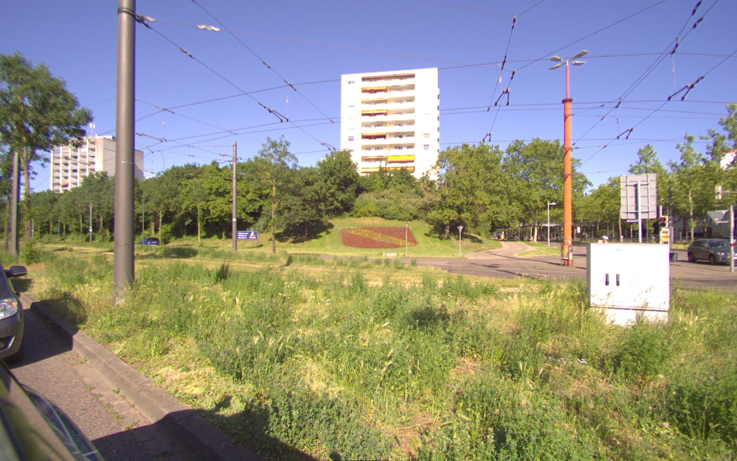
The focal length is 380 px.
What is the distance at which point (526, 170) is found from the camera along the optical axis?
255 ft

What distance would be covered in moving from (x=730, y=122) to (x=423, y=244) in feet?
102

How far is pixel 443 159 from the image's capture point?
152 ft

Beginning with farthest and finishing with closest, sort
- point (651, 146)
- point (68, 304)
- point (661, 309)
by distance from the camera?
point (651, 146) > point (68, 304) > point (661, 309)

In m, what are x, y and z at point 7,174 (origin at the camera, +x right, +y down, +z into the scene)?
(-22.22, -3.29, 23.91)

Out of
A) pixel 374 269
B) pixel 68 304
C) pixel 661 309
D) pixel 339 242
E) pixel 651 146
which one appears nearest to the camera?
pixel 661 309

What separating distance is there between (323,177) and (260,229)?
38.1 ft

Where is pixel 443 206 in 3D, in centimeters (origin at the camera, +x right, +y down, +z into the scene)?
(967, -264, 4603)

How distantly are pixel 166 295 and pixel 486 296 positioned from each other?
6.97 m

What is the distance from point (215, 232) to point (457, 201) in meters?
38.6

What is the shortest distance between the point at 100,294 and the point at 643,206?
3423cm

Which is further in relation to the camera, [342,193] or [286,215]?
[342,193]

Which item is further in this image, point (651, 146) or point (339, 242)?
point (651, 146)

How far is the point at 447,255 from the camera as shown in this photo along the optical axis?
3944 cm

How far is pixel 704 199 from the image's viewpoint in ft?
206

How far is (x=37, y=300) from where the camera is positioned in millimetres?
8098

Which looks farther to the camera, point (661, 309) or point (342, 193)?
point (342, 193)

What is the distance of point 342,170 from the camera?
5251 cm

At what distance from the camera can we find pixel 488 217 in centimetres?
4571

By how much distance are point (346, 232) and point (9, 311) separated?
148 feet

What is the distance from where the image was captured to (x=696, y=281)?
29.6 ft

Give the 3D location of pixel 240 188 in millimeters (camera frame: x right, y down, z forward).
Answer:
(-17323, -5652, 54414)

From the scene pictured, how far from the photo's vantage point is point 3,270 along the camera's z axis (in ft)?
16.0
